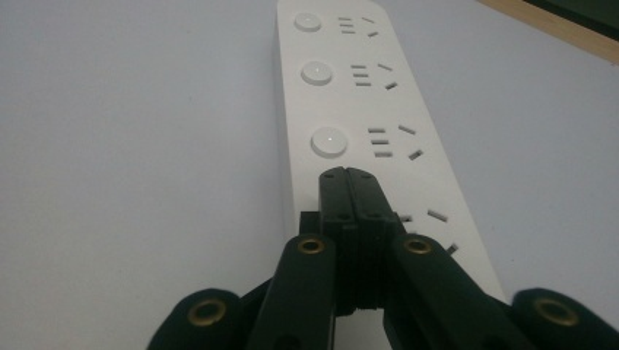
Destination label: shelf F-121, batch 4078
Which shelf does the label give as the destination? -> The label gives shelf F-121 as the destination.
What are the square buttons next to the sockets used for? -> The buttons next to the sockets are round rather than square, and they look like switches for the outlets.
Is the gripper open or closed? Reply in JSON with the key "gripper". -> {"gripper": "closed"}
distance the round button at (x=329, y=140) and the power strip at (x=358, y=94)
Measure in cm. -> 3.7 centimeters
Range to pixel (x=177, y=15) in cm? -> 22.4 centimeters
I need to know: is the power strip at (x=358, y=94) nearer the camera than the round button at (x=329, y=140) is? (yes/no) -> no
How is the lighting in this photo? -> The lighting is rather dim and flat, with a cool grey tone.
